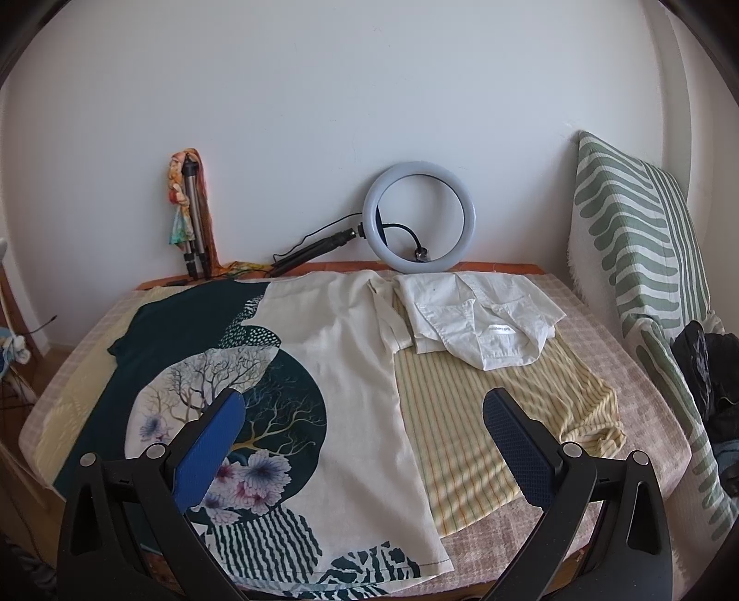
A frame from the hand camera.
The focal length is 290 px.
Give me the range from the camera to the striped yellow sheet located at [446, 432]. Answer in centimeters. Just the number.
27.4

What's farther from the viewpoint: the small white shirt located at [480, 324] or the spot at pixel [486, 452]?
small white shirt located at [480, 324]

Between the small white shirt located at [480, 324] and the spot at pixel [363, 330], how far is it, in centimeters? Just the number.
17.7

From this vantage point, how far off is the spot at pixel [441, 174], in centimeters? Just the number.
54.5

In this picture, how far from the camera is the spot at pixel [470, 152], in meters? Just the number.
0.546

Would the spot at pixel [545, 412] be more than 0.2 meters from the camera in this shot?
yes

